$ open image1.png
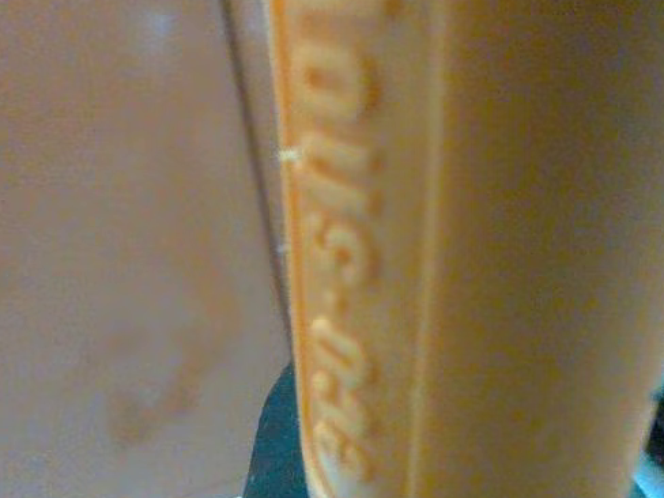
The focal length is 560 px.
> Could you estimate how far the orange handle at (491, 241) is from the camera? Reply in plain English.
The depth of the orange handle at (491, 241) is 4.7 cm.
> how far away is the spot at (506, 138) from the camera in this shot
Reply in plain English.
From the lens, the spot at (506, 138) is about 4.3 cm away.
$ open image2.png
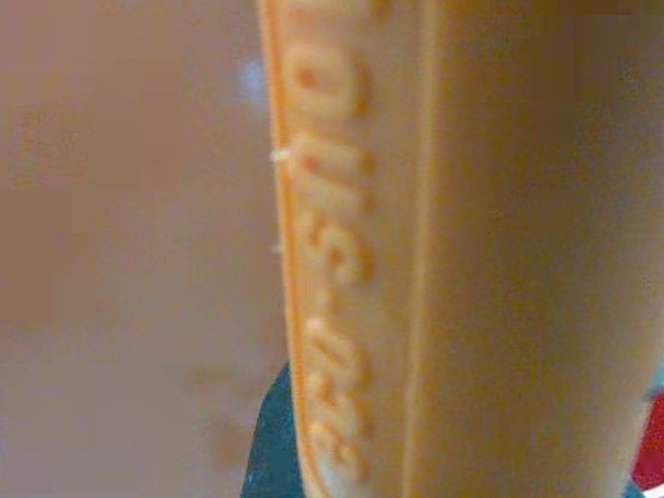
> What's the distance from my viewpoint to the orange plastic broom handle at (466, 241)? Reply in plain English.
Relative to the camera, the orange plastic broom handle at (466, 241) sits at a depth of 5.0 cm.
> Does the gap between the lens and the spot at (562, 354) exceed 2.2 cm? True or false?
true
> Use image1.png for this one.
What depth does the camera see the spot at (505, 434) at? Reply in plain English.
The spot at (505, 434) has a depth from the camera of 5.4 cm.
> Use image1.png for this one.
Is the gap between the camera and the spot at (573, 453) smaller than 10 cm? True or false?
true
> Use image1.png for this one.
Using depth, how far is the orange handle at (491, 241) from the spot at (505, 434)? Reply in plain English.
In the real scene, the orange handle at (491, 241) and the spot at (505, 434) are separated by 2.1 cm, point to point.
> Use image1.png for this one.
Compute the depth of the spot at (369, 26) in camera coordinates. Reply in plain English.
The estimated depth of the spot at (369, 26) from the camera is 4.5 cm.
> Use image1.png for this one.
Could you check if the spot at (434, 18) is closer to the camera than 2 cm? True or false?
false
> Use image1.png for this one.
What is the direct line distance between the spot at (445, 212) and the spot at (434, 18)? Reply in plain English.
The spot at (445, 212) and the spot at (434, 18) sit about 1.6 cm from each other.
